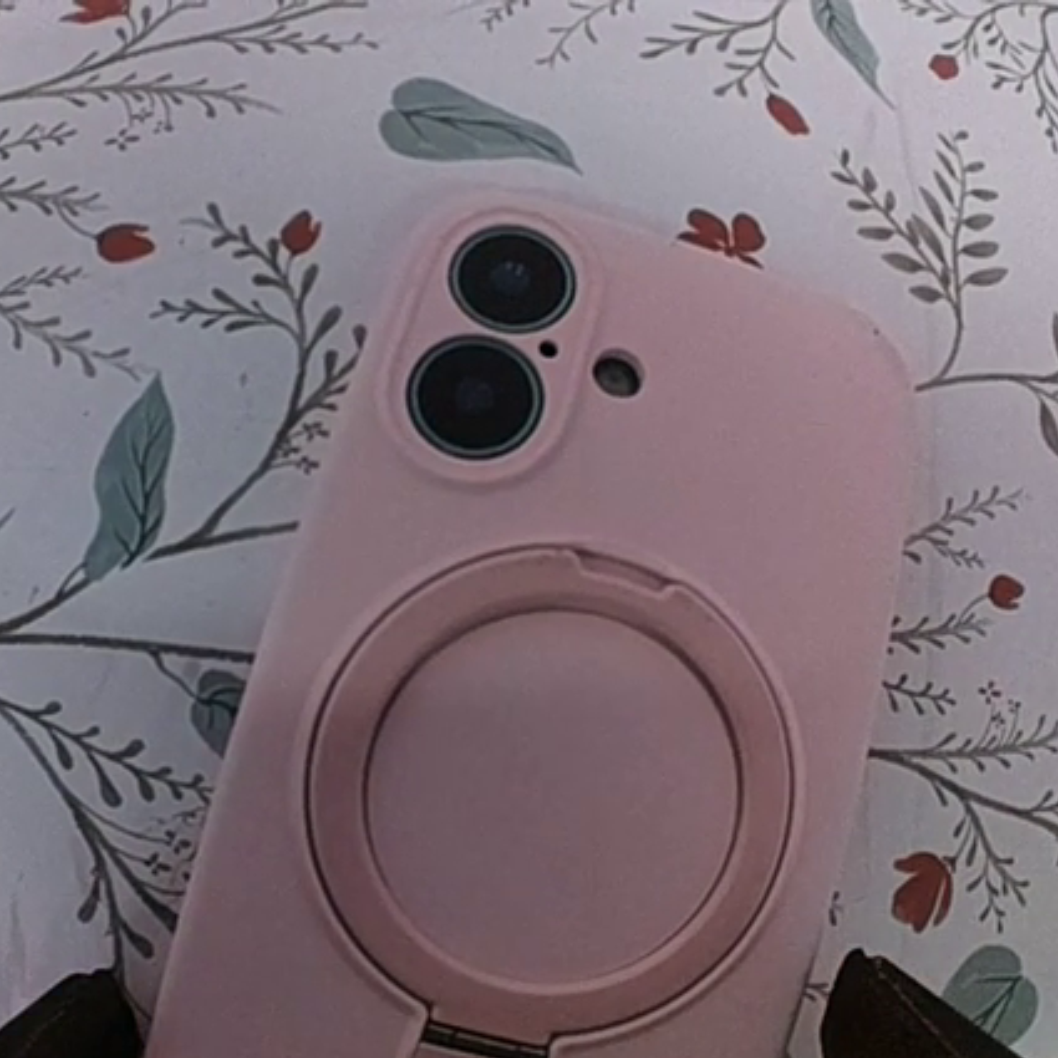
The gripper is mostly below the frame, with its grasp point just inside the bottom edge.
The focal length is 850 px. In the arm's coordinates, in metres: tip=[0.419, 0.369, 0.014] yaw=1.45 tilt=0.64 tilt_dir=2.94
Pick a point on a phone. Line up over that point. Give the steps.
Phone: pixel (514, 882)
Going straight down, the gripper lands at: (475, 1027)
Offset right in the picture ≈ 0.005 m
Offset up in the picture ≈ 0.020 m
Picture right, in the arm's axes = (cos(yaw), sin(yaw)) = (cos(1.45), sin(1.45)) = (0.121, 0.993)
Picture up, in the arm's axes = (-sin(yaw), cos(yaw)) = (-0.993, 0.121)
Move = offset right × picture right + offset up × picture up = 0.005 × (0.121, 0.993) + 0.020 × (-0.993, 0.121) = (-0.019, 0.007) m
Target = tip + move = (0.419, 0.369) + (-0.019, 0.007) = (0.400, 0.376) m
Distance to move = √((-0.019)² + 0.007²) = 0.02025 m
Lined up to begin with (within 0.02 m)? 0.02025 ≥ 0.02, so no
